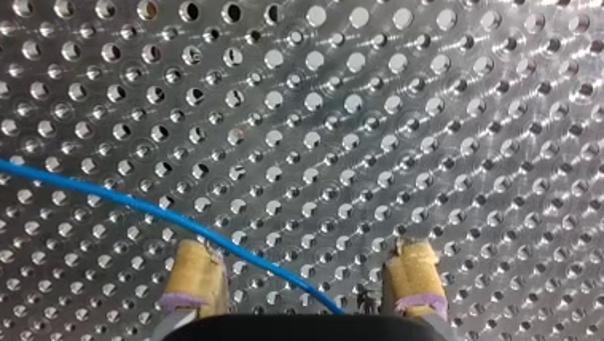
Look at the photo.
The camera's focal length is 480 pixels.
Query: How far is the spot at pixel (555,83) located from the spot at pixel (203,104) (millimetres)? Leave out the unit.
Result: 172
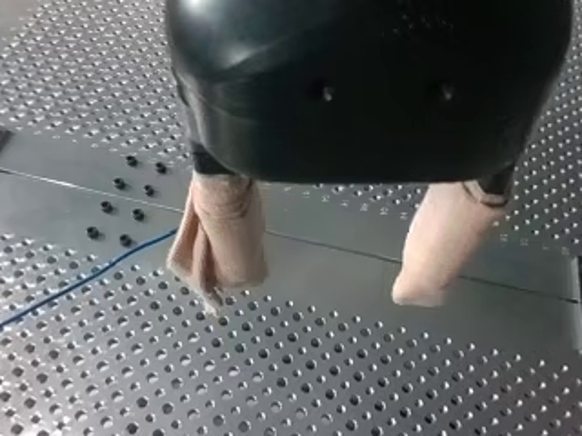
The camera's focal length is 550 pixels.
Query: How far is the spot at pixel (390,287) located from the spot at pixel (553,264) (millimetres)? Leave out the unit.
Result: 165
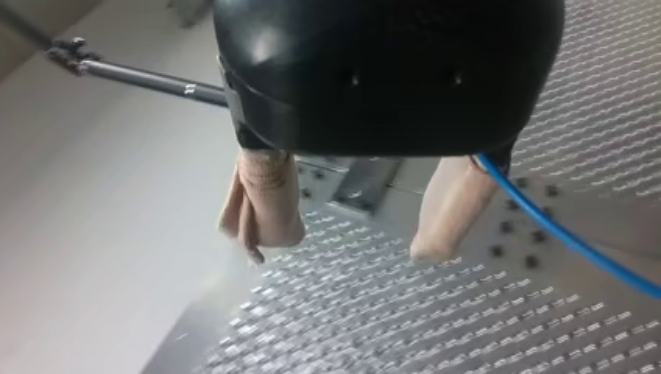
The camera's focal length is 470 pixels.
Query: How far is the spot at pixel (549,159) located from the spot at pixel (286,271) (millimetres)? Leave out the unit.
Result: 302
